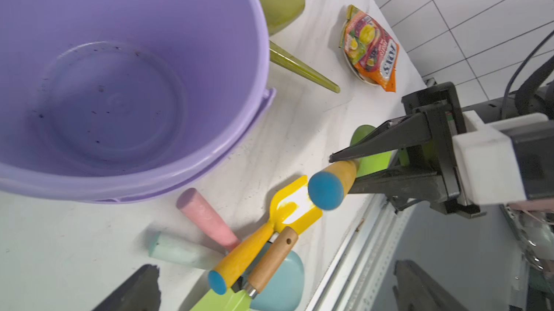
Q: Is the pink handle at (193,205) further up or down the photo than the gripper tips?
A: up
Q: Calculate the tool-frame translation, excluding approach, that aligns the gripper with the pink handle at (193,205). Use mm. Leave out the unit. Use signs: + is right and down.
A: -76, 89
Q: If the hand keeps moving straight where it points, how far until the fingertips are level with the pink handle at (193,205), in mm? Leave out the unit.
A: 132
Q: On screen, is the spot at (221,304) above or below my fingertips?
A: below
